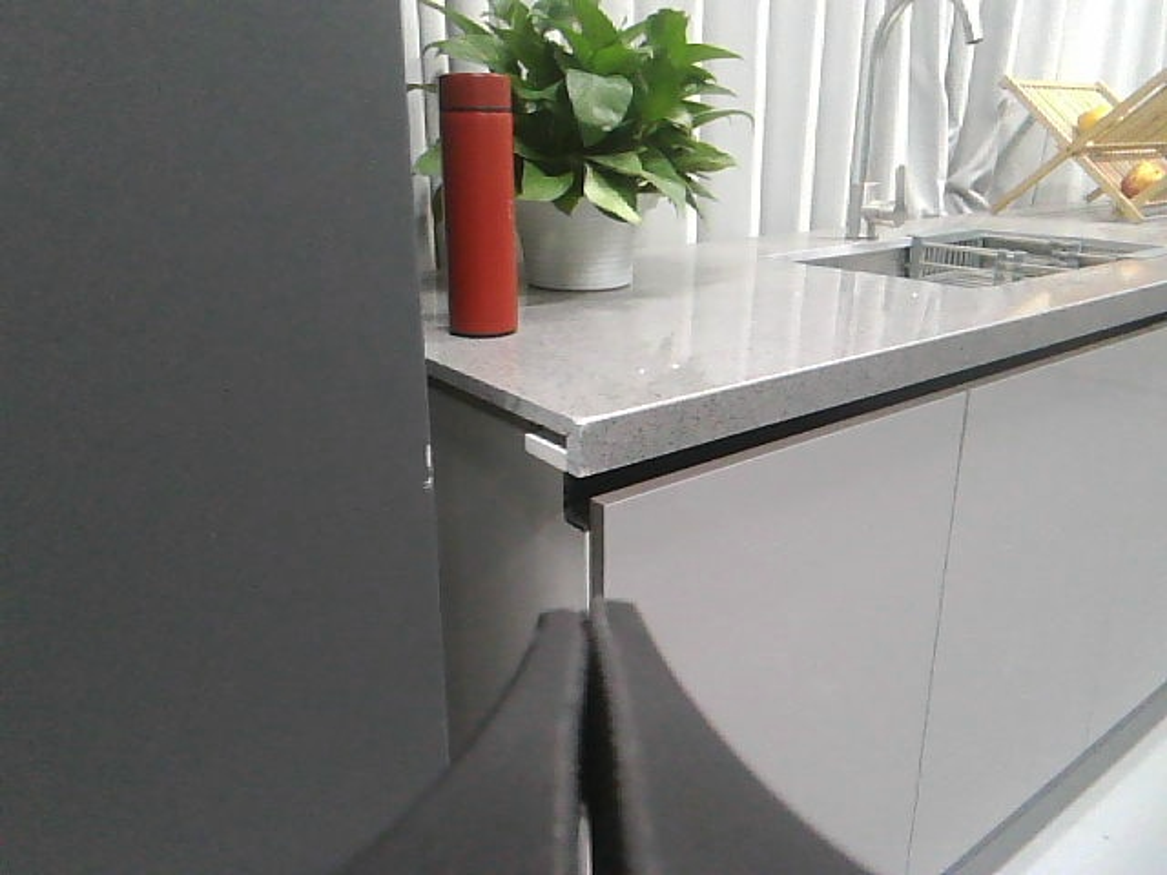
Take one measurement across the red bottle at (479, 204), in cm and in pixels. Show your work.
Real span ≈ 6.7 cm
Opposite edges: (445, 206), (512, 203)
Apparent span = √((512 - 445)² + (206 - 203)²) = 67 px
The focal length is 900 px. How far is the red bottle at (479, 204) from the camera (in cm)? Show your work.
Depth = focal length × real span / apparent span = 900 × 6.7 / 67 = 90.0 cm
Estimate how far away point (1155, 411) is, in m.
1.257
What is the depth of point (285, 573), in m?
0.479
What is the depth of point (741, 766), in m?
0.077
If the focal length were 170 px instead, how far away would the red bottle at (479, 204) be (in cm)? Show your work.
Depth = focal length × real span / apparent span = 170 × 6.7 / 67 = 17.0 cm
